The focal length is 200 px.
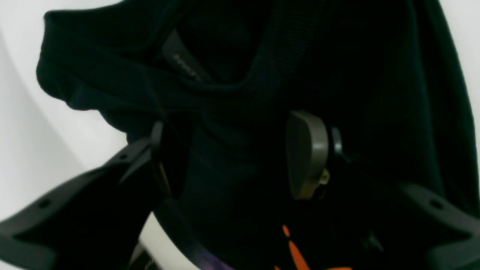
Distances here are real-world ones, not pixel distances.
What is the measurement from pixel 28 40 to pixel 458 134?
358 millimetres

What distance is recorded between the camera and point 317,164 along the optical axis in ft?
0.258

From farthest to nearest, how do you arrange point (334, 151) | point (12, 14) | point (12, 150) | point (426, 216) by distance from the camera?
point (12, 150) → point (12, 14) → point (334, 151) → point (426, 216)

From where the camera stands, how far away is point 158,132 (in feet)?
0.270

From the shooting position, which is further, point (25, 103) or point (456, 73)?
point (25, 103)

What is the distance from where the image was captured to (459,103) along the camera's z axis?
0.262ft

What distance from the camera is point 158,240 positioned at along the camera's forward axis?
0.273 metres

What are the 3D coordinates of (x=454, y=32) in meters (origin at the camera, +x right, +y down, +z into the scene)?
(0.084, -0.042, 0.079)

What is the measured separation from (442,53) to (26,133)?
1.453 feet

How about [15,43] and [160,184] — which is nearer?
[160,184]

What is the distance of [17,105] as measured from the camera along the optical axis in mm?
272

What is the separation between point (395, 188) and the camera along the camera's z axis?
58 mm

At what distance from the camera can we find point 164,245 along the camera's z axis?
271 millimetres

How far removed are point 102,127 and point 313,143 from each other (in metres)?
0.230

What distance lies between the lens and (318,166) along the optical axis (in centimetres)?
7.9

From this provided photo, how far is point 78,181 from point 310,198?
83 mm

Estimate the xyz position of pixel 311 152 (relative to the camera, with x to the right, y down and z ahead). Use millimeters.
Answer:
(26, 6, 77)
